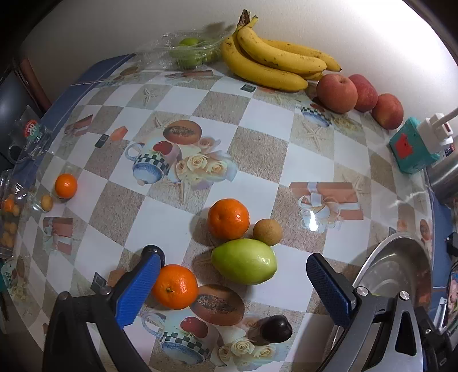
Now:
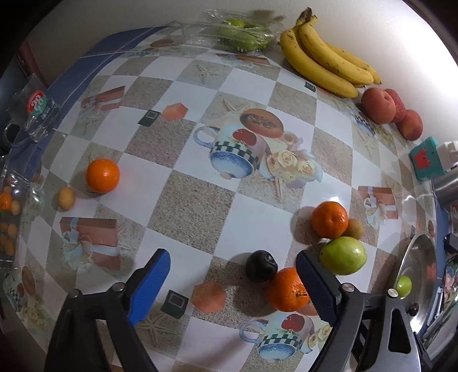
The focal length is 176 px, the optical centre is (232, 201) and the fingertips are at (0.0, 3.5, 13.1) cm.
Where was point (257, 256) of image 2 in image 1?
[145, 249]
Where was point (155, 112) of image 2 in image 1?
[106, 136]
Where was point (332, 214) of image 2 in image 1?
[219, 212]
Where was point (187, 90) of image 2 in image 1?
[131, 113]
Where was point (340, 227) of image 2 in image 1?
[231, 227]
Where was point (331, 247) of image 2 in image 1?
[218, 249]
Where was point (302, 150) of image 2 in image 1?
[217, 151]
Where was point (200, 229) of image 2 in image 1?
[118, 225]
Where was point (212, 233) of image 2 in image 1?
[125, 229]
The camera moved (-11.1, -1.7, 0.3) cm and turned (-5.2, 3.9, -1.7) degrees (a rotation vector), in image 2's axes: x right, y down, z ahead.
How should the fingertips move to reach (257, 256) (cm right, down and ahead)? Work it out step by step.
Match in image 1: (145, 249)
Lens distortion: too large to triangulate
Depth ≈ 13.7 cm
Right of the camera ≈ 2.1 cm
Down from the camera ≈ 4.4 cm
Offset = (right, down, depth) - fingertips = (2.1, 4.4, 13.7) - (0.0, 3.5, 13.1) = (2.1, 0.9, 0.6) cm
Would the fingertips close on that exact spot? maybe
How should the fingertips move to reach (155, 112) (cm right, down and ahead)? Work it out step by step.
Match in image 1: (106, 136)
Lens distortion: too large to triangulate
Depth ≈ 18.1 cm
Right of the camera ≈ -9.4 cm
Down from the camera ≈ -10.9 cm
Offset = (right, down, depth) - fingertips = (-9.4, -10.9, 18.1) - (0.0, 3.5, 13.1) = (-9.4, -14.4, 5.0) cm
Would the fingertips close on that exact spot? no
